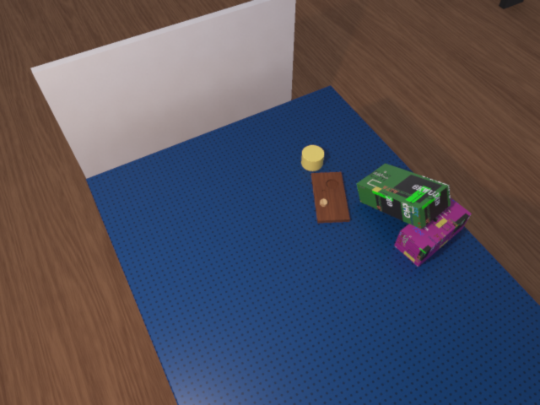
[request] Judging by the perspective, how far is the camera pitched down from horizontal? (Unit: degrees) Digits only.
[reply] 54
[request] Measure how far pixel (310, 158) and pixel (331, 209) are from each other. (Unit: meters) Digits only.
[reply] 0.129
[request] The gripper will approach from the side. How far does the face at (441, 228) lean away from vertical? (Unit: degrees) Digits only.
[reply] 90
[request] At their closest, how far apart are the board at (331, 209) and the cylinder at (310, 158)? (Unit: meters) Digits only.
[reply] 0.013
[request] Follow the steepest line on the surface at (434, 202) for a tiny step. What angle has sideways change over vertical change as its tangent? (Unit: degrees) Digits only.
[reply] 26
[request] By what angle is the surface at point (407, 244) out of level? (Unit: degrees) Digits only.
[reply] 89
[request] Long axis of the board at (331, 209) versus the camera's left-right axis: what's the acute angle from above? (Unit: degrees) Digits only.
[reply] 87
